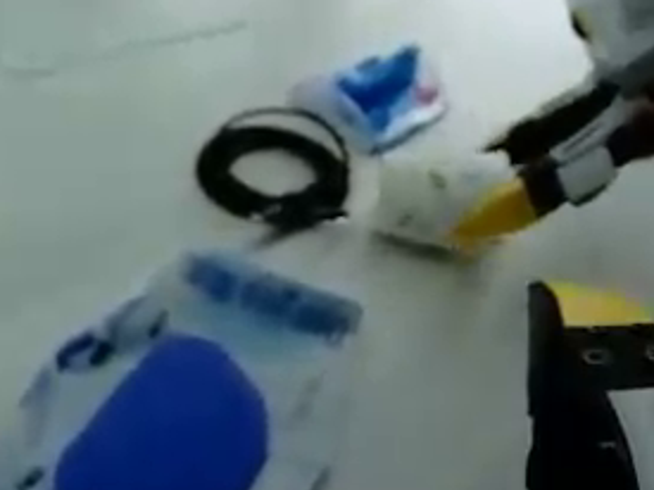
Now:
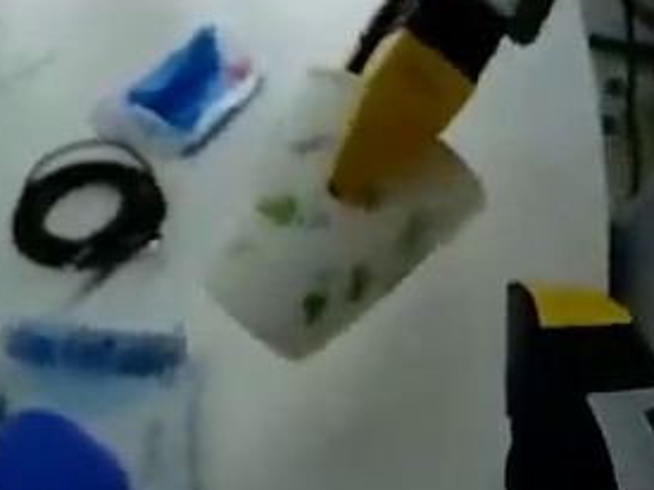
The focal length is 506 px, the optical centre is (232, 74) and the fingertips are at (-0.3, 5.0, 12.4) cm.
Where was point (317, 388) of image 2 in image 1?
[454, 388]
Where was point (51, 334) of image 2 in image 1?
[235, 272]
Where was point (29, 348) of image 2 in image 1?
[208, 280]
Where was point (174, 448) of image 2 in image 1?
[326, 407]
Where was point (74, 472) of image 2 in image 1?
[216, 406]
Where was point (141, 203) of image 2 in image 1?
[331, 182]
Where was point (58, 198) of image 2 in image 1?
[249, 152]
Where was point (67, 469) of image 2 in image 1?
[210, 402]
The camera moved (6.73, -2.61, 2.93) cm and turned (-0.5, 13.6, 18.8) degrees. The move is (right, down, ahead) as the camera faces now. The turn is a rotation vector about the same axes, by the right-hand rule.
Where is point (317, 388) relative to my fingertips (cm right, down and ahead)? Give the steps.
Match in image 1: (454, 388)
Lens distortion: noticeable, but triangulation still works here
Without the rotation = (454, 388) rotated by (0.5, -13.6, -18.8) degrees = (401, 293)
Shift in y = 293 - 388 = -95 px
Pixels from centre = 293 - 74 = 219 px
Depth = (focal length * move down - pixels from centre * move ahead) / shift = (506 * (-2.61) - 219 * 2.93) / (-95) = (-1320.66 - 641.67) / (-95) = -1962.33 / (-95) = 20.7 cm
Right of the camera ≈ 4.1 cm
Down from the camera ≈ 15.1 cm
Offset = (right, down, depth) - fingertips = (4.1, 15.1, 20.7) - (-0.3, 5.0, 12.4) = (4.4, 10.1, 8.3) cm
Would closing now pinch that exact spot? no
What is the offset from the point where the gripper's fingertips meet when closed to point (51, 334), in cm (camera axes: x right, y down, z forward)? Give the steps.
Match in image 1: (235, 272)
Lens distortion: too large to triangulate
Estimated depth ≈ 21.4 cm
Right of the camera ≈ -8.9 cm
Down from the camera ≈ 12.8 cm
Offset = (right, down, depth) - fingertips = (-8.9, 12.8, 21.4) - (-0.3, 5.0, 12.4) = (-8.6, 7.8, 9.0) cm
Would closing now pinch that exact spot? no
